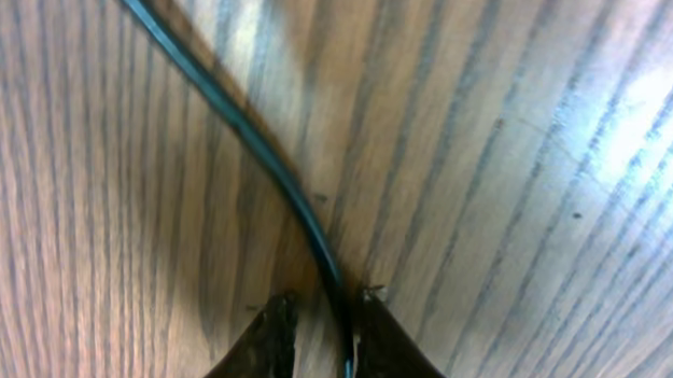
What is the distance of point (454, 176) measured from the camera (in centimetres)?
8.1

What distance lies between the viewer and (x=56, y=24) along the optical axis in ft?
0.24

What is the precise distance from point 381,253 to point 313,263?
1.8cm

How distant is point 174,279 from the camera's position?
0.320 feet

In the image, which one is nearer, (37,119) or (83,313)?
(37,119)

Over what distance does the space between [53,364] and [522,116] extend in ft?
0.52

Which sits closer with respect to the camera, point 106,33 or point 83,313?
point 106,33

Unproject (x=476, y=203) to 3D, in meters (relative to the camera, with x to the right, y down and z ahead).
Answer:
(0.033, 0.003, 0.083)

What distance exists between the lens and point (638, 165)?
0.250 ft

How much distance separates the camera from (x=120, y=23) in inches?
2.88

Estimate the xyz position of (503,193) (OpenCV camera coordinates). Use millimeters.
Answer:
(39, 1, 81)

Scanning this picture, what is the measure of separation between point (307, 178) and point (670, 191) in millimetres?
82

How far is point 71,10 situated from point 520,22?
0.305ft

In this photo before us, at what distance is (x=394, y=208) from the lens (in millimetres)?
84

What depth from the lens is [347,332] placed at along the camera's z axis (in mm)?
98

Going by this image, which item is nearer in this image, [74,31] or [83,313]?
[74,31]

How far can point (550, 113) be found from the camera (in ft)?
0.24

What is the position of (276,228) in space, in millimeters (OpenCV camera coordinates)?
(-15, 10, 89)

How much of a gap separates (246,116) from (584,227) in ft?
0.27

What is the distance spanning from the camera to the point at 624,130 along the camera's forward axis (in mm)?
74

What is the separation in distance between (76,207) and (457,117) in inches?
3.87
